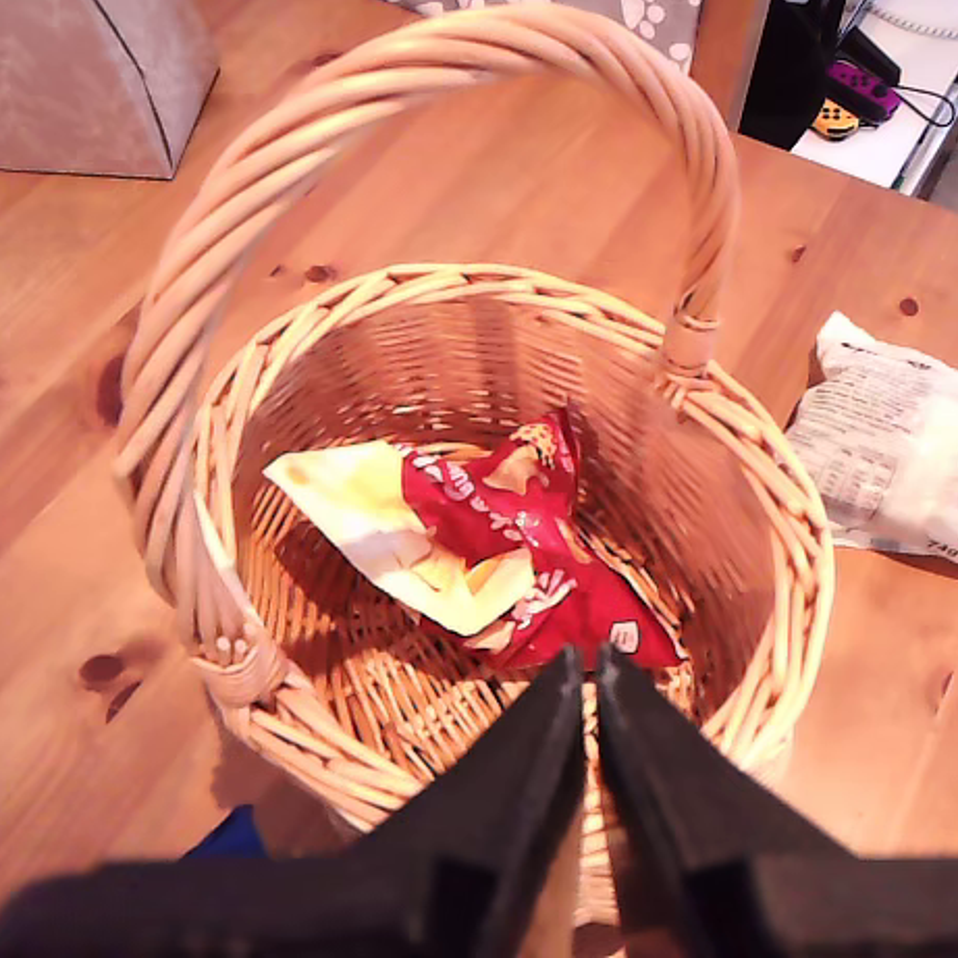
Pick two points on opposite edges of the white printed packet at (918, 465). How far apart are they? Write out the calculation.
Actual size ≈ 8.5 cm
Endpoints: (889, 550), (953, 368)
Size in the image = sqrt((953 - 889)^2 + (550 - 368)^2) = 193 px
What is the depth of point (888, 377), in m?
0.389
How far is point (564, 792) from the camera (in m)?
0.106
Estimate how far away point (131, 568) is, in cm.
40.0
